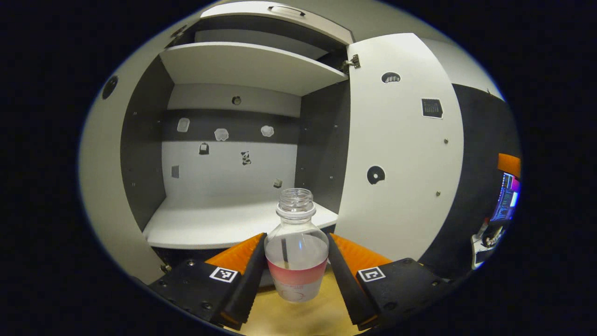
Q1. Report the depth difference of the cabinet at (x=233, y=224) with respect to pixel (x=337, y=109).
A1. -7.1 cm

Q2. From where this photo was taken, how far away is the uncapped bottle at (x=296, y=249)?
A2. 10.0 cm

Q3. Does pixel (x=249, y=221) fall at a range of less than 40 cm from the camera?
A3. yes

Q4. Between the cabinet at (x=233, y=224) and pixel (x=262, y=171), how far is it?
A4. 24.5 cm

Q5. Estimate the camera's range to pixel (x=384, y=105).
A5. 23.6 cm

